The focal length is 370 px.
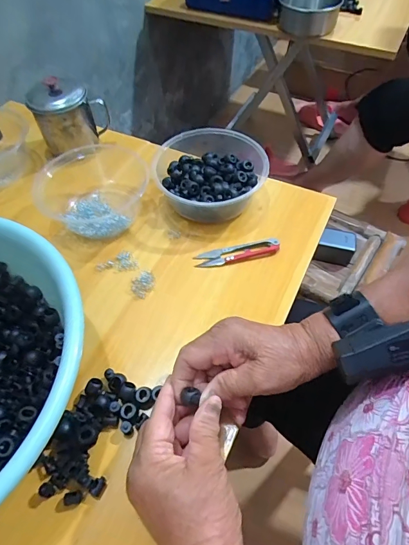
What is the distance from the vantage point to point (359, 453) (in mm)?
254

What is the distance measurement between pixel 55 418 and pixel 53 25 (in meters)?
0.72

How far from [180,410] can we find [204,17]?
0.87m

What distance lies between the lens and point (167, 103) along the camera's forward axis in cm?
108.6

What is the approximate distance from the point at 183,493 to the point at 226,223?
314mm

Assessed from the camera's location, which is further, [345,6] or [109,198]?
[345,6]

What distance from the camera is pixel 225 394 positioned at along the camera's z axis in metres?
0.31

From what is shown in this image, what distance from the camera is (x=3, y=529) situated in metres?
0.30

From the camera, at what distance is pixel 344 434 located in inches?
11.19

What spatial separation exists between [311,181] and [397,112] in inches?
10.89

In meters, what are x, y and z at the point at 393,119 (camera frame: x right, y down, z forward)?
(0.432, -0.349, 0.848)

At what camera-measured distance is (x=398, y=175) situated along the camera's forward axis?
128.5 centimetres

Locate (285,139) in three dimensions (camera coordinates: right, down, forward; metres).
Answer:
(0.296, -0.487, 1.359)

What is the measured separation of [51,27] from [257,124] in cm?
83.4

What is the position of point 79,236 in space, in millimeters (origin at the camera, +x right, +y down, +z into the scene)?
(-158, -46, 467)

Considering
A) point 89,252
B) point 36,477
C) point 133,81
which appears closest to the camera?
point 36,477

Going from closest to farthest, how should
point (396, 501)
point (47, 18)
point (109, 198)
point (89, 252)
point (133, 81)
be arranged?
point (396, 501) → point (89, 252) → point (109, 198) → point (47, 18) → point (133, 81)

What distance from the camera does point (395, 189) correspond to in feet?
4.10

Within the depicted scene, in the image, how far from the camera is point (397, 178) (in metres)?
1.28

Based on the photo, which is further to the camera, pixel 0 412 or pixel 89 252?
pixel 89 252

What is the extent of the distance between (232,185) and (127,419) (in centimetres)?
28.2

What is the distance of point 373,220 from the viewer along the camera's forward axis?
45.11 inches

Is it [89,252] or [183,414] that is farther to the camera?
[89,252]
